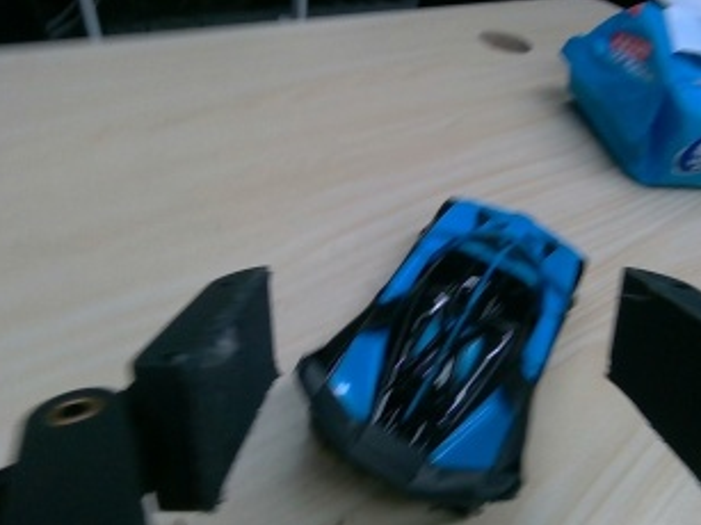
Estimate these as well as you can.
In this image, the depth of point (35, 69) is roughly 30.8cm.
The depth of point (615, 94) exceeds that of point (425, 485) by 16.7cm.
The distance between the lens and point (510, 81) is 37.3cm.
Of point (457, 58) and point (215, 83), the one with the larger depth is point (457, 58).
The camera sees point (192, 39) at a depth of 36.0cm.
